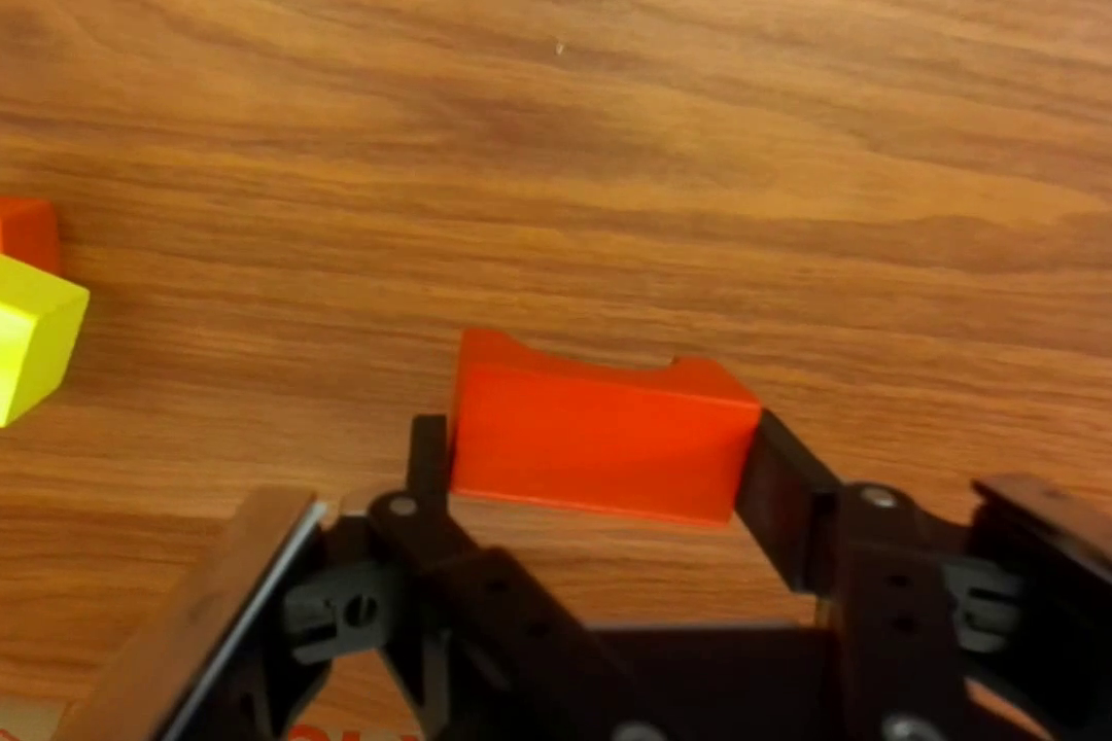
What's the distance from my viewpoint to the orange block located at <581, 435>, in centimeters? 15.1
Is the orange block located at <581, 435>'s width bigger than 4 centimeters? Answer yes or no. no
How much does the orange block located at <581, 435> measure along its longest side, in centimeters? 5.9
